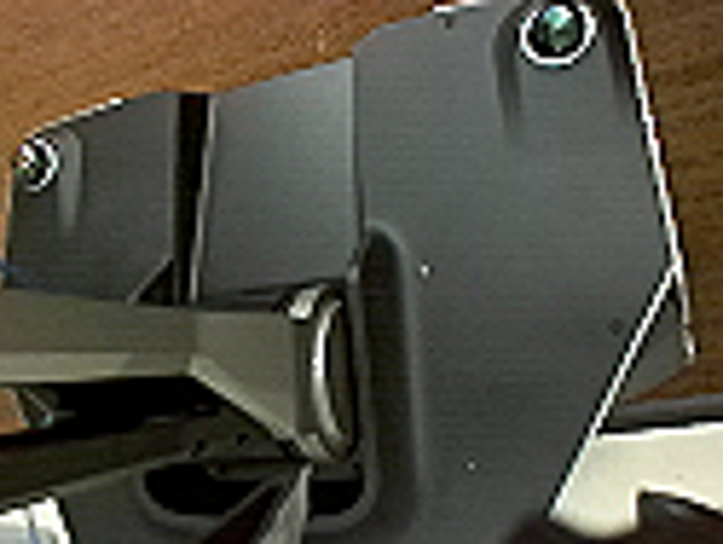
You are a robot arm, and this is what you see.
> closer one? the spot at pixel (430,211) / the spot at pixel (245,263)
spot at pixel (430,211)
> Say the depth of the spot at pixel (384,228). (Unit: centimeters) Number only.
42.4
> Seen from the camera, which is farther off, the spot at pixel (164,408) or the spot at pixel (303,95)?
spot at pixel (303,95)
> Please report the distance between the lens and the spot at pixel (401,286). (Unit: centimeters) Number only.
40.9
